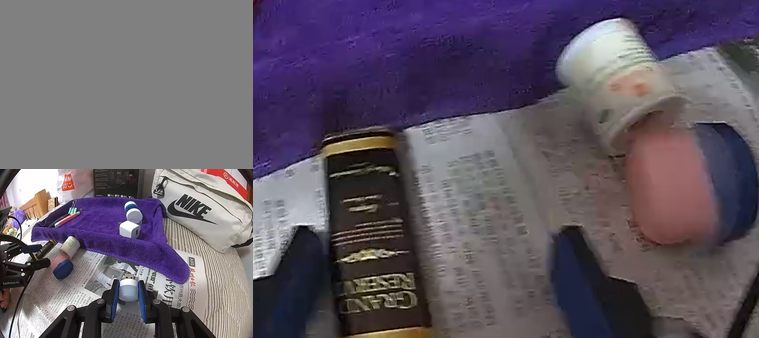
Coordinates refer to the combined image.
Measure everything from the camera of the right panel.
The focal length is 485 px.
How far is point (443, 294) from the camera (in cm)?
11.7
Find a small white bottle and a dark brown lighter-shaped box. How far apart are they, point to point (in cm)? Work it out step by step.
Small white bottle: at (617, 79), depth: about 12.8 cm
Dark brown lighter-shaped box: at (377, 275), depth: about 11.0 cm
Gap across the image: about 8.0 cm
Depth gap = 12.8 - 11.0 = 1.8 cm
Distance = sqrt(gap across the image^2 + depth gap^2) = sqrt(8.0^2 + 1.8^2) = 8.2 cm
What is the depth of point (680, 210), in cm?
11.3
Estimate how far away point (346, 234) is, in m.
0.117
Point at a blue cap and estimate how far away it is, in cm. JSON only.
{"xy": [739, 184], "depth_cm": 11.3}
